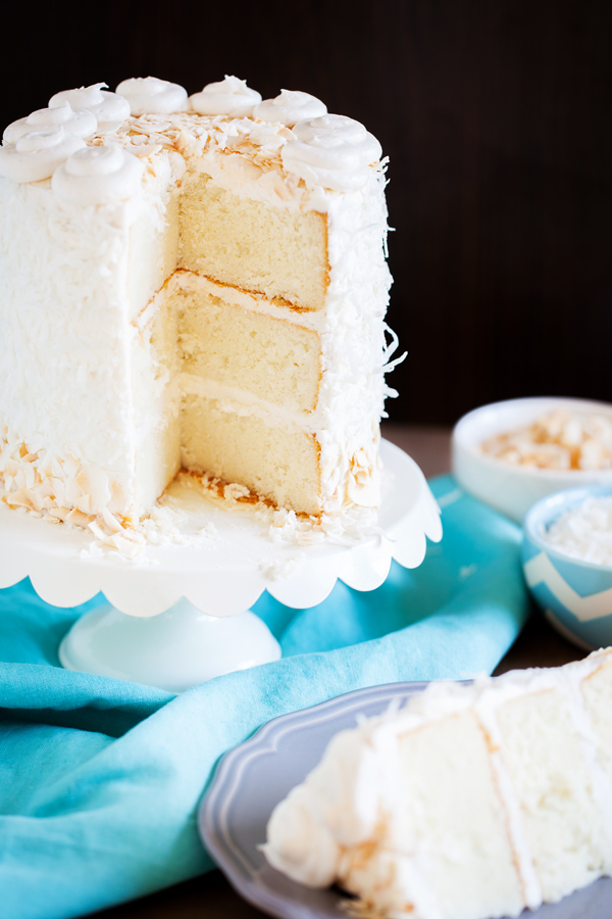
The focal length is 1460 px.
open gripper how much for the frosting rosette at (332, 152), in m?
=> 0.040
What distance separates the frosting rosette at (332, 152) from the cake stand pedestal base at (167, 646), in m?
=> 0.230
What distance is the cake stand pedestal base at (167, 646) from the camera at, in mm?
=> 656
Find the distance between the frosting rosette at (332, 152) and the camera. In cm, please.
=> 59.0
